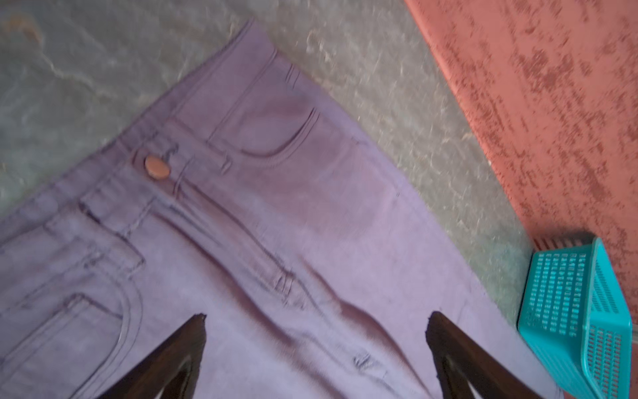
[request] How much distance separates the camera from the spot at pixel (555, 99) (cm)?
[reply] 35.8 cm, roughly.
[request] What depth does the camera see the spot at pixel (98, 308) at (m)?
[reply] That's 0.156 m.
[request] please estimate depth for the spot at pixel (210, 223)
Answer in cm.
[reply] The camera is 19.6 cm from the spot at pixel (210, 223).
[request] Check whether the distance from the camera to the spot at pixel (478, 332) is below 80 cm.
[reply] Yes
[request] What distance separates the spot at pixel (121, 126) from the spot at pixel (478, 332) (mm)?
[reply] It comes to 573 mm.
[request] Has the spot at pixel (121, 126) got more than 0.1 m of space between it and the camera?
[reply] Yes
